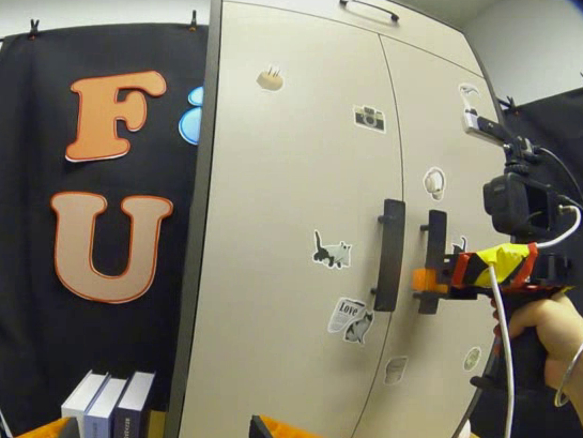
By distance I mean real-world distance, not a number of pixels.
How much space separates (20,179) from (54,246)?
0.25 metres

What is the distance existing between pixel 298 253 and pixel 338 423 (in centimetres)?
28.8

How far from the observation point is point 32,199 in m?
0.74

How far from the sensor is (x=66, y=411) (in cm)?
32.3

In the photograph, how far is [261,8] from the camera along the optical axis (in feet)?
1.47

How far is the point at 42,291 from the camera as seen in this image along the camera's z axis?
0.72 metres

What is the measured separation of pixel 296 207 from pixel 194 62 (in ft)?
2.57

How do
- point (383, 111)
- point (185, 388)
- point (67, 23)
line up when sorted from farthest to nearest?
point (67, 23) → point (383, 111) → point (185, 388)

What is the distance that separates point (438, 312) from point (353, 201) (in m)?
0.23

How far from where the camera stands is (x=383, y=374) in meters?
0.43

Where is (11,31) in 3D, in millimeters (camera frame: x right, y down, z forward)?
(-901, -855, 764)

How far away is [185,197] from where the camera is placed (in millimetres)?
852

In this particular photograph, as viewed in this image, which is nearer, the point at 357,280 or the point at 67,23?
the point at 357,280

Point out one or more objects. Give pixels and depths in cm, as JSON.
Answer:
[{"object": "shoe cabinet", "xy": [298, 217], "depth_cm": 41.3}]

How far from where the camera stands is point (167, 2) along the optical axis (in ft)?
3.19

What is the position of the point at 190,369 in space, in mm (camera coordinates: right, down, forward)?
(-109, 203, 356)

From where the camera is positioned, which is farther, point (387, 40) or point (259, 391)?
point (387, 40)

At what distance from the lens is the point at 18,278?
70.1 cm
